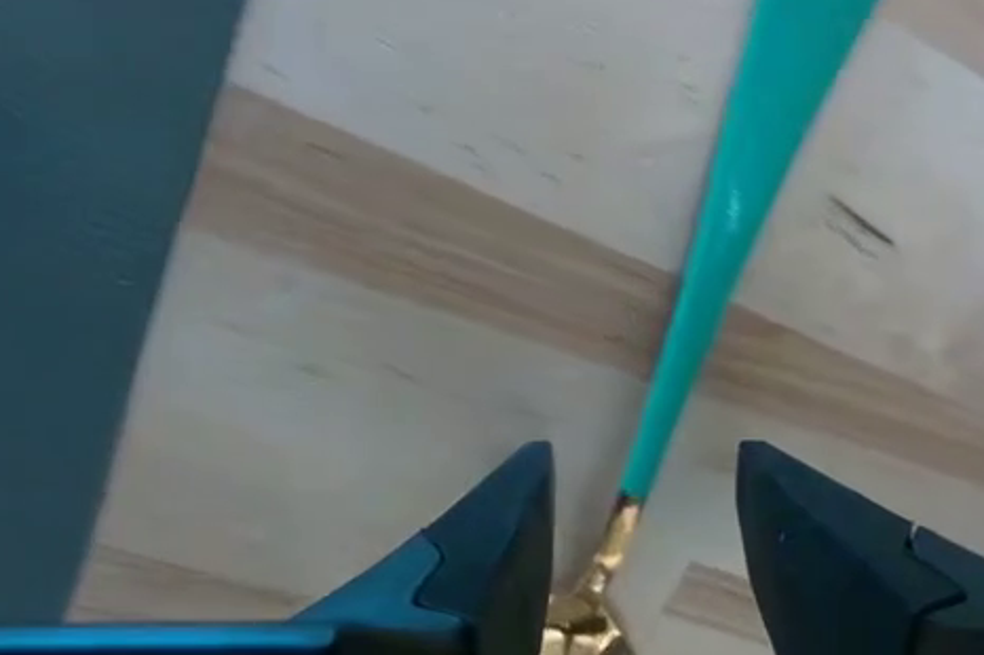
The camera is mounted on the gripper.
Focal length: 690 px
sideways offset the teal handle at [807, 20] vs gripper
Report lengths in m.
right: 0.016 m

